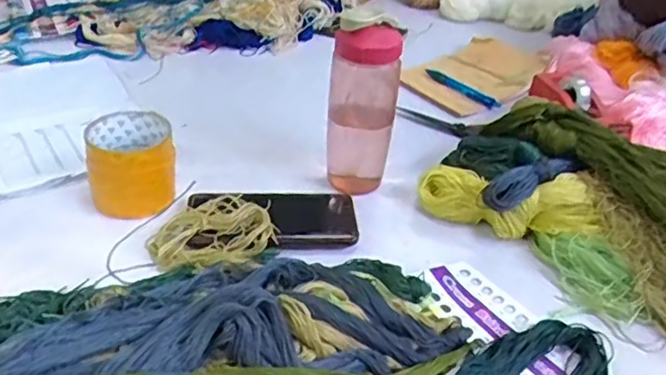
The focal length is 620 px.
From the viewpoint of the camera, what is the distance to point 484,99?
2.892 ft

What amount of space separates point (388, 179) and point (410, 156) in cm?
5.3

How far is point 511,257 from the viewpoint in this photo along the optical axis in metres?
0.609

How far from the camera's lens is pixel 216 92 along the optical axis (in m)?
0.888

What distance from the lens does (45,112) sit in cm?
76.5

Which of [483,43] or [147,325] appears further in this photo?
[483,43]

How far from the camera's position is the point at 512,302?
55.9 cm

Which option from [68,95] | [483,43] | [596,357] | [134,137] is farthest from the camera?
[483,43]

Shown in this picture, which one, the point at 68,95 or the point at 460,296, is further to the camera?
the point at 68,95

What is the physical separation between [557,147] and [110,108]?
0.542m

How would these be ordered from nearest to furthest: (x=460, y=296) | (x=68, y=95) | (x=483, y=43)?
(x=460, y=296)
(x=68, y=95)
(x=483, y=43)

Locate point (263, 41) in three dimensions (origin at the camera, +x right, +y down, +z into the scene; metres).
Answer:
(-0.111, -0.233, 0.991)

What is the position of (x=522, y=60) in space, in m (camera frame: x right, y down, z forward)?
(0.290, -0.194, 0.950)

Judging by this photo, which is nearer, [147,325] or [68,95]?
[147,325]

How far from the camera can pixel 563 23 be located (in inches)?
48.14

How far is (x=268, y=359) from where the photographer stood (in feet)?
1.395

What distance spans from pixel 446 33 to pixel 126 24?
543mm

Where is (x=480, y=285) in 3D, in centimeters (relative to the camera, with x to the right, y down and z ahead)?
(13.7, 9.1, 57.7)

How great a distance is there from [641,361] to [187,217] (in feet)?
1.364

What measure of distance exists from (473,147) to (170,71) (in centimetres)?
46.2

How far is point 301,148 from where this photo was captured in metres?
0.751

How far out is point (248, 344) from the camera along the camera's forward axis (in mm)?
419

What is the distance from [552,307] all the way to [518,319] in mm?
36
